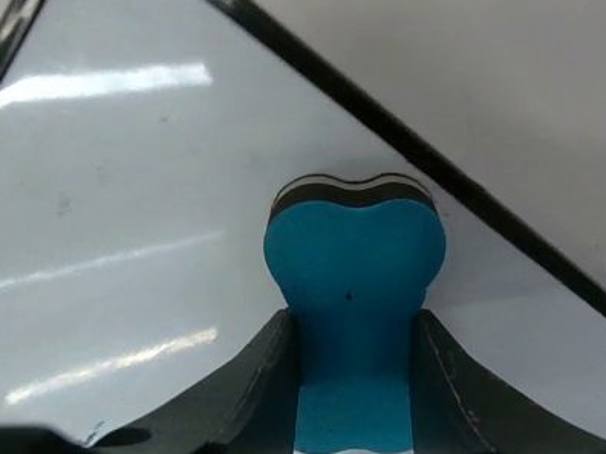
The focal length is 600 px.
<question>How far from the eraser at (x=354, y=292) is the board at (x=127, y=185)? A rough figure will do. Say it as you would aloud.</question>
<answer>Fifty-eight millimetres</answer>
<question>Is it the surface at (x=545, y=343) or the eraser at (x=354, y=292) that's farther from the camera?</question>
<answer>The surface at (x=545, y=343)</answer>
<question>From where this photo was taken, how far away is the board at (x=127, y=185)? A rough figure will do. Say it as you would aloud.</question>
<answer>One hundred forty-two millimetres</answer>
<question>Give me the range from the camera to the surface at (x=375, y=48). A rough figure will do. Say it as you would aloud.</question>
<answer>Two hundred fifty-one millimetres</answer>
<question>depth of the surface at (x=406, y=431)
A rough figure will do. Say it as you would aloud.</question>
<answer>One hundred fifty millimetres</answer>
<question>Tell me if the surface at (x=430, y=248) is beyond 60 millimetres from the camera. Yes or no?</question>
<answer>Yes</answer>
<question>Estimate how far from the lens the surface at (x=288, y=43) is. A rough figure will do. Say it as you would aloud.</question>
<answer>One hundred thirty millimetres</answer>
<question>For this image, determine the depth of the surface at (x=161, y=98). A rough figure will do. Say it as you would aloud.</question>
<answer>One hundred thirty-four millimetres</answer>
